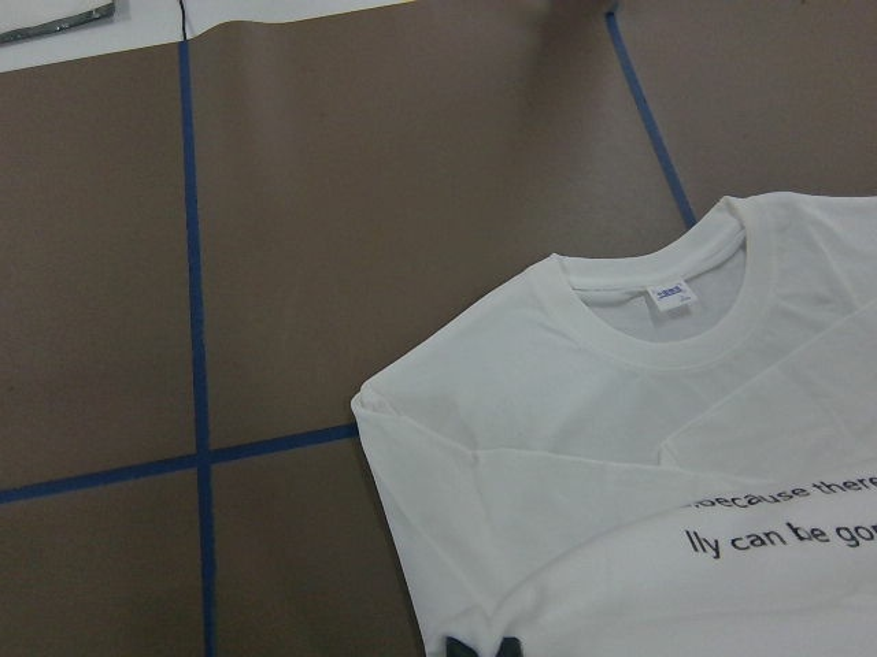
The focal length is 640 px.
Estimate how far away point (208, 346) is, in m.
0.485
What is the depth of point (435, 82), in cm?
57.3
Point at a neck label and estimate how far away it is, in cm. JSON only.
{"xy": [674, 294], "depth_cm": 48.1}
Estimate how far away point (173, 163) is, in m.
0.551
